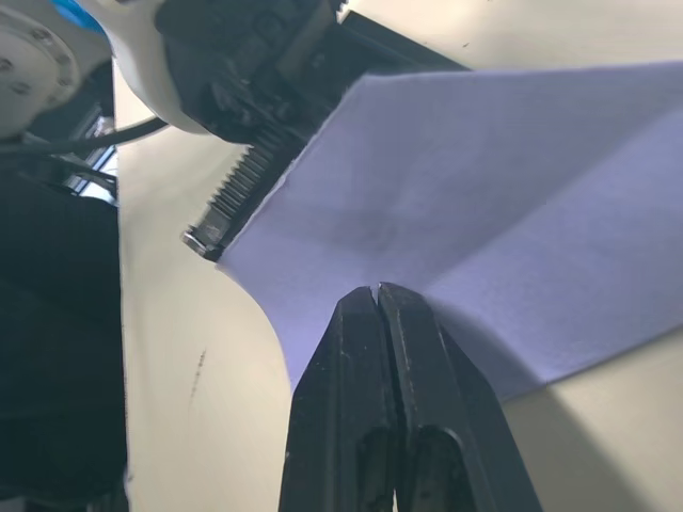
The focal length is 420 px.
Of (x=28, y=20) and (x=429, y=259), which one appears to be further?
(x=28, y=20)

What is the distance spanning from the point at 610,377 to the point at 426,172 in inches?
2.23

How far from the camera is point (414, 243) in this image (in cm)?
9.8

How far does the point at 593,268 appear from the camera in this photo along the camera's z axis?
0.251ft

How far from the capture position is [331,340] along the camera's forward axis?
0.072 m

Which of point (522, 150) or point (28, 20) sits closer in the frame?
point (522, 150)

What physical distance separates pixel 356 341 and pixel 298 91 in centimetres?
6.7

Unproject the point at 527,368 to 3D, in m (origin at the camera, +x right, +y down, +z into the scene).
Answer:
(0.035, 0.022, 0.078)

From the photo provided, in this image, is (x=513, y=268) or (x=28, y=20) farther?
(x=28, y=20)

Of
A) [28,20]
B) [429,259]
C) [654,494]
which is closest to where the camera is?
[654,494]

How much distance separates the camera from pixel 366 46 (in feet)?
0.330

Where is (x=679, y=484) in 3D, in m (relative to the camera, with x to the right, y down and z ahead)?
(0.054, 0.037, 0.065)

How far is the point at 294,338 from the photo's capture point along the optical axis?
4.37 inches

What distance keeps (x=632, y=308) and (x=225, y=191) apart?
103 millimetres

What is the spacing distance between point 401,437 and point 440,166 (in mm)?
61

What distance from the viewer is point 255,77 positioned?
10.0cm

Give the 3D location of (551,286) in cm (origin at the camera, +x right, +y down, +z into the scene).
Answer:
(4.1, 0.6, 8.1)

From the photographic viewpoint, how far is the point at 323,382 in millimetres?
63

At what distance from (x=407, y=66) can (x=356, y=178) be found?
0.095 feet

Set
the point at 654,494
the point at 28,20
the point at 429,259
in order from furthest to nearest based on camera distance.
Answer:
the point at 28,20
the point at 429,259
the point at 654,494

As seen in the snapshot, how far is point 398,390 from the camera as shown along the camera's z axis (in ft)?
0.206

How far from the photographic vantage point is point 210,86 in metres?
0.110
